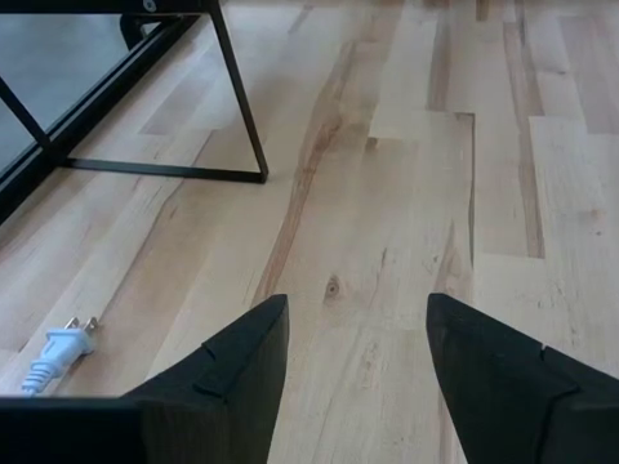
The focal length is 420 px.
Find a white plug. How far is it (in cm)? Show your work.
Location: (70, 343)
Edge pixels: (47, 340), (68, 366)
Span in the image = √((68 - 47)² + (366 - 340)²) = 33 px
Actual span ≈ 2.0 cm
Depth = focal length × actual span / span in the image = 420 × 2.0 / 33 = 25.5 cm
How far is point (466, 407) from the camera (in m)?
0.084
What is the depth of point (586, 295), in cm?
24.0
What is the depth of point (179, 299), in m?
0.267
